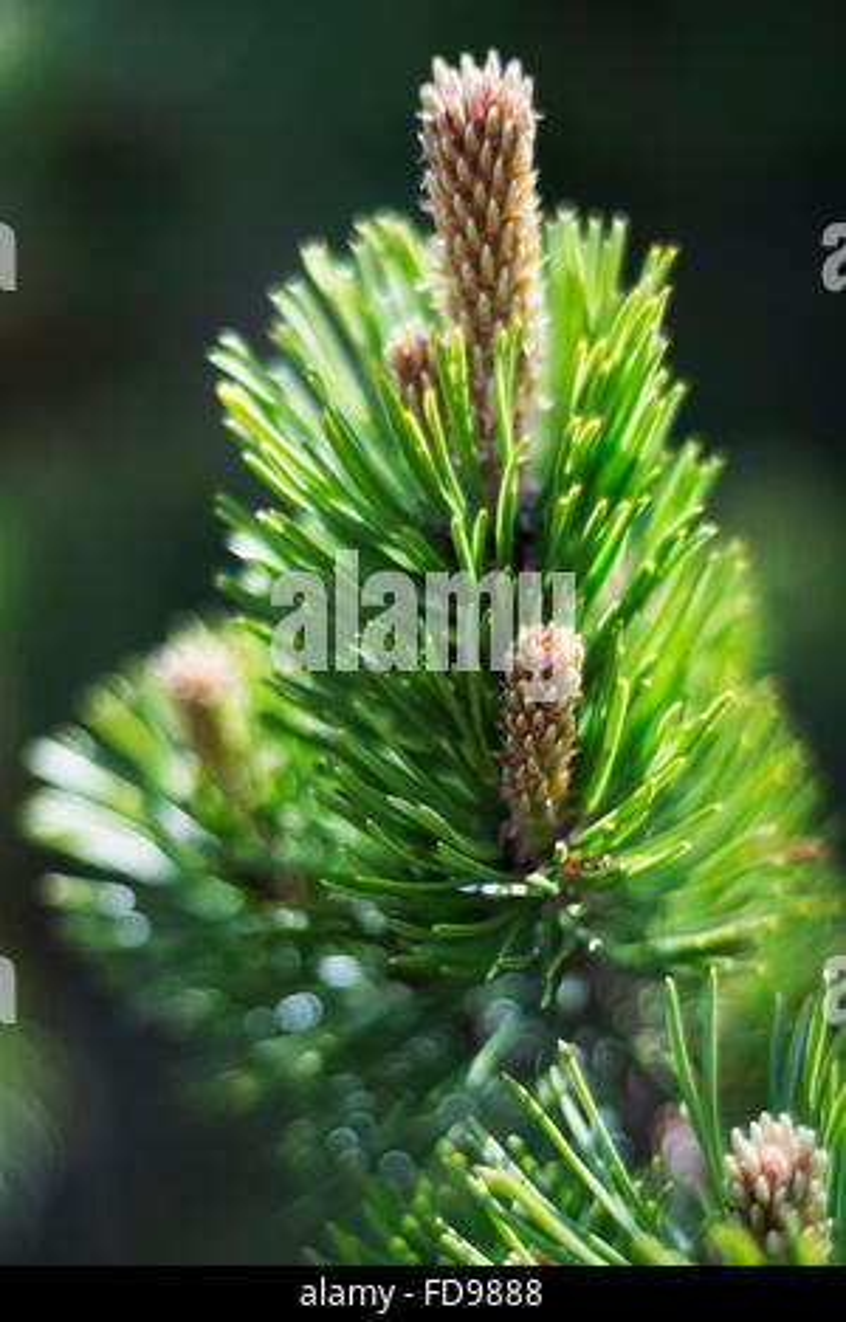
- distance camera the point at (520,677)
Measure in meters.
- 0.203 m.
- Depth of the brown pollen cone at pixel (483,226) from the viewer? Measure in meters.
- 0.208 m.
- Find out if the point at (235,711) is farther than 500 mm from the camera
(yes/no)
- No.
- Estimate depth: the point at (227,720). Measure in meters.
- 0.256 m.
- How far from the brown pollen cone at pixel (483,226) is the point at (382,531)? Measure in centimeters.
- 3.5 cm.
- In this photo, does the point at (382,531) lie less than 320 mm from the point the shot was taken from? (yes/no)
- Yes.
